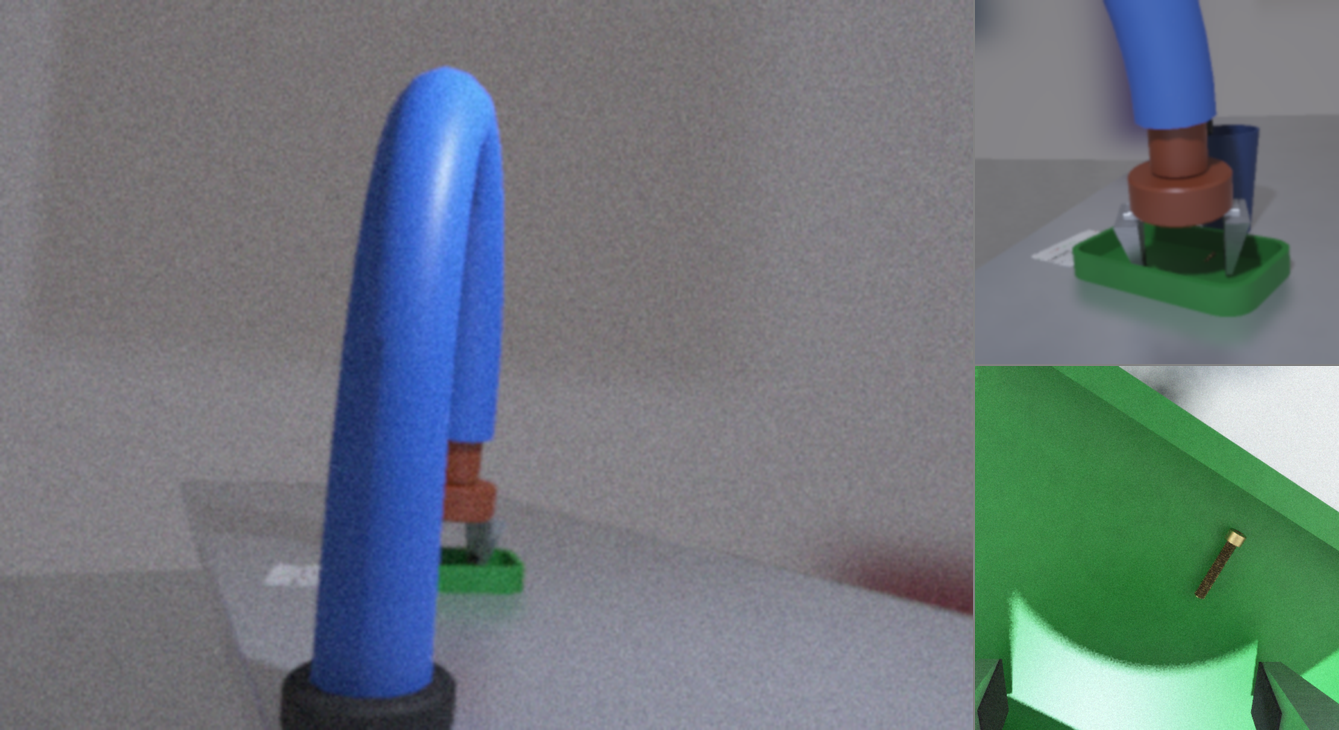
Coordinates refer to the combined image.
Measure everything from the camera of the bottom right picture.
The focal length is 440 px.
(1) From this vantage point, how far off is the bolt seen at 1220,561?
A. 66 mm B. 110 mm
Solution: B. 110 mm
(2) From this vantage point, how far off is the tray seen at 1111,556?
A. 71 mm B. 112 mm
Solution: B. 112 mm
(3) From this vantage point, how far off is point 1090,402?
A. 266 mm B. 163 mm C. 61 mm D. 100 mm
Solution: D. 100 mm
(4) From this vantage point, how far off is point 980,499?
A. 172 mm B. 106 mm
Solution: B. 106 mm
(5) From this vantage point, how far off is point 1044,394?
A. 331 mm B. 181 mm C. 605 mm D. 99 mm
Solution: D. 99 mm
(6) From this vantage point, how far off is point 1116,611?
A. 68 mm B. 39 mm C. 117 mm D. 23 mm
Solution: C. 117 mm
